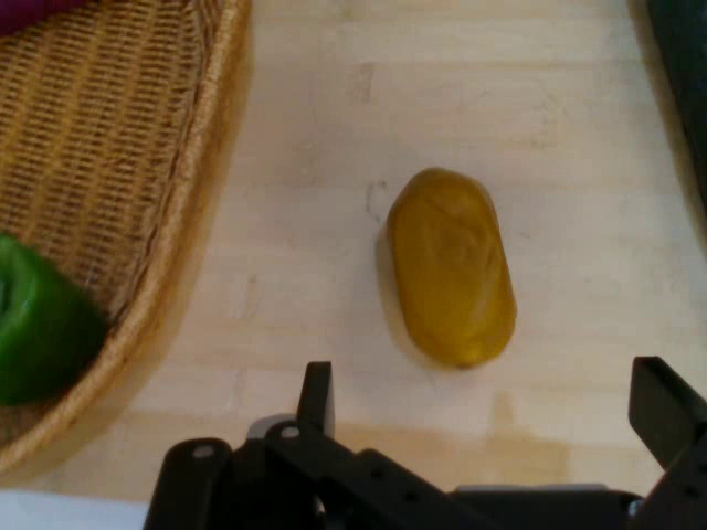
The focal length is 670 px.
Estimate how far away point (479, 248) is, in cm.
28.1
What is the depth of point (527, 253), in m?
0.33
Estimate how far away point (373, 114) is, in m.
0.36
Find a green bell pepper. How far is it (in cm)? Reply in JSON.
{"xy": [39, 326], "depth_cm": 27.4}
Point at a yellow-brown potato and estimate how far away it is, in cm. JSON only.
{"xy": [450, 265], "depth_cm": 28.2}
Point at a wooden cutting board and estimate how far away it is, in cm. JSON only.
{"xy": [529, 99], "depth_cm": 35.2}
